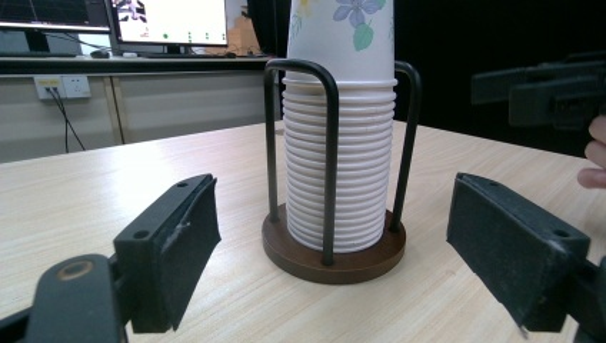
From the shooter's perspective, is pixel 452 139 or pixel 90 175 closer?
pixel 90 175

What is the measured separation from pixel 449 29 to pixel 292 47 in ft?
2.462

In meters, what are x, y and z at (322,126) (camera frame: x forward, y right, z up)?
(0.176, 0.011, 0.026)

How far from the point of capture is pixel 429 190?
32.7cm

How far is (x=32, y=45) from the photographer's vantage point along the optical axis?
144.4 centimetres

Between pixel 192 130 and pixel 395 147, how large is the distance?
1.381 meters

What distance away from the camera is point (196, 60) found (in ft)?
4.839

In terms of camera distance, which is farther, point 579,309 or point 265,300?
point 265,300

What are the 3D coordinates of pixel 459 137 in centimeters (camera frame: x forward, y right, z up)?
(53.3, 26.9, 5.9)

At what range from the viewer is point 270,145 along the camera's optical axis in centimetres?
22.1

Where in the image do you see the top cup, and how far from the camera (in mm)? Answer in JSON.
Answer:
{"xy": [342, 33], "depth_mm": 162}

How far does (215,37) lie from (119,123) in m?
0.756

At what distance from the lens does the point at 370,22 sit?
16.5cm

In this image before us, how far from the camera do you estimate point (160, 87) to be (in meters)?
1.468

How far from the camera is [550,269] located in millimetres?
62

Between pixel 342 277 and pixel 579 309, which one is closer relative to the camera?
pixel 579 309

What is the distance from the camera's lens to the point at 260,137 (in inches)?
20.13

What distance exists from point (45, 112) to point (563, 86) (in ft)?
5.135
